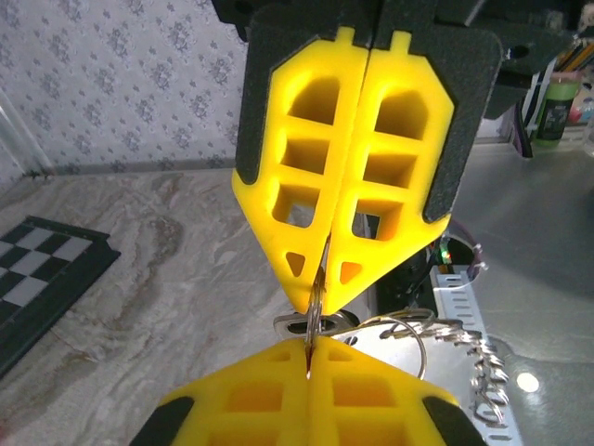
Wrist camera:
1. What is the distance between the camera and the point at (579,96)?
Measured from the camera, the point at (579,96) is 68.1 centimeters away.
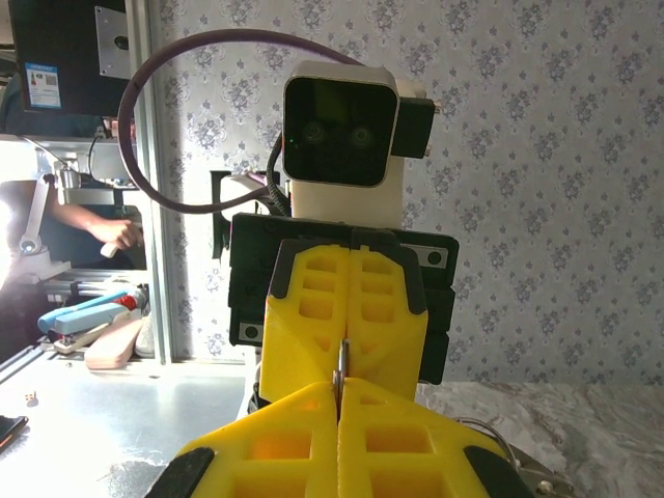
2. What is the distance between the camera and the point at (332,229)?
Measured from the camera, the point at (332,229) is 17.4 centimeters away.
